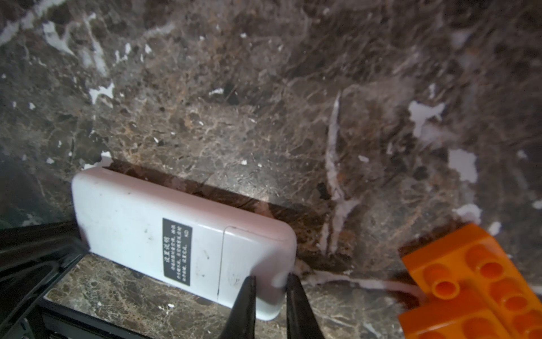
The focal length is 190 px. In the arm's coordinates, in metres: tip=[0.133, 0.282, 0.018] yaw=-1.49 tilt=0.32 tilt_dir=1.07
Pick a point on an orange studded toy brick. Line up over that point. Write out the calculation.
Orange studded toy brick: pixel (461, 262)
Spot straight below the gripper: (266, 285)
Gap right in the image ~ 0.079 m
Gap up in the image ~ 0.024 m
Image right, in the arm's axes = (cos(yaw), sin(yaw)) = (cos(-1.49), sin(-1.49)) = (0.081, -0.997)
Image up, in the arm's axes = (-sin(yaw), cos(yaw)) = (0.997, 0.081)
Move = gap right * image right + gap up * image up = 0.079 * (0.081, -0.997) + 0.024 * (0.997, 0.081) = (0.030, -0.077) m
Target = tip + move = (0.133, 0.282) + (0.030, -0.077) = (0.163, 0.205) m
Distance to move = sqrt(0.030**2 + (-0.077)**2) = 0.083 m
Already lined up (within 0.02 m)? 0.083 >= 0.02, so no
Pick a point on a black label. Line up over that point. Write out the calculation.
Black label: pixel (176, 240)
Spot straight below the gripper: (266, 285)
Gap right in the image ~ -0.048 m
Gap up in the image ~ 0.018 m
Image right, in the arm's axes = (cos(yaw), sin(yaw)) = (cos(-1.49), sin(-1.49)) = (0.081, -0.997)
Image up, in the arm's axes = (-sin(yaw), cos(yaw)) = (0.997, 0.081)
Move = gap right * image right + gap up * image up = -0.048 * (0.081, -0.997) + 0.018 * (0.997, 0.081) = (0.014, 0.049) m
Target = tip + move = (0.133, 0.282) + (0.014, 0.049) = (0.147, 0.331) m
Distance to move = sqrt(0.014**2 + 0.049**2) = 0.051 m
Already lined up (within 0.02 m)? 0.051 >= 0.02, so no
